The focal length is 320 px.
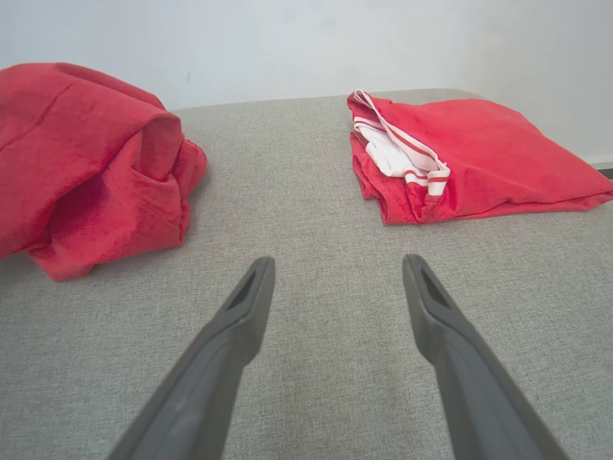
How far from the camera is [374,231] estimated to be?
0.243 metres

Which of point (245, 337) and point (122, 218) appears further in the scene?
point (122, 218)

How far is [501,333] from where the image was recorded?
0.593 ft

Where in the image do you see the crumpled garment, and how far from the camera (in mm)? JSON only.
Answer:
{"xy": [74, 173], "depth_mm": 209}

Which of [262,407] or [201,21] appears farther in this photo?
[201,21]

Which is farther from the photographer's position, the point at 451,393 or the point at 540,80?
the point at 540,80

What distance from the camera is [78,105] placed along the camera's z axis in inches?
7.90

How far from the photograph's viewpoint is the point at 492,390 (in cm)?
5.9

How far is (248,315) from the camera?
0.085m

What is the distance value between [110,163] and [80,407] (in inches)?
5.58

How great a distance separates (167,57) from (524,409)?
26.36 inches

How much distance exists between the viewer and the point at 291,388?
174 millimetres

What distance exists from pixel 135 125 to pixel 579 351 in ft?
0.991

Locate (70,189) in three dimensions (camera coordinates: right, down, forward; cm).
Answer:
(-14.1, -2.4, 21.1)

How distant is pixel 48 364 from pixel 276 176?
20.5 centimetres

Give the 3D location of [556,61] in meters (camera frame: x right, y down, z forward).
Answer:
(0.501, -0.343, 0.596)

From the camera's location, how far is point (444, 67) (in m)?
0.601

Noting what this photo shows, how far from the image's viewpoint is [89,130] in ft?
0.672
